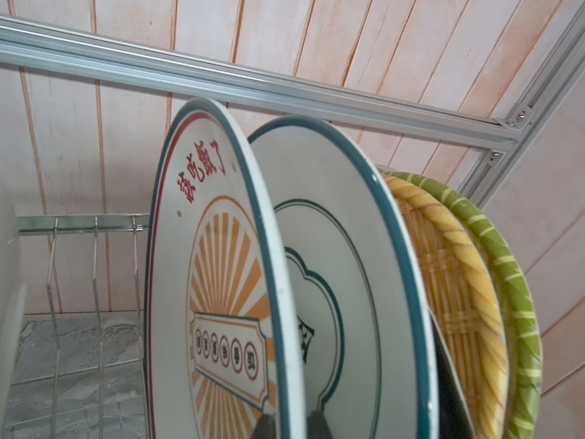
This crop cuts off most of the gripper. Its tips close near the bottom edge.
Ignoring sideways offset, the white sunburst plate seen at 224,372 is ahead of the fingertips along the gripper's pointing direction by five centimetres.
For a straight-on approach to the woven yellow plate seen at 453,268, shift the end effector seven centimetres to the right and one centimetre up.
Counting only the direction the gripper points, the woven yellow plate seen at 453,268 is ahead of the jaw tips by seven centimetres.
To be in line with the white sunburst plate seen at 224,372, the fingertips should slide three centimetres to the left.
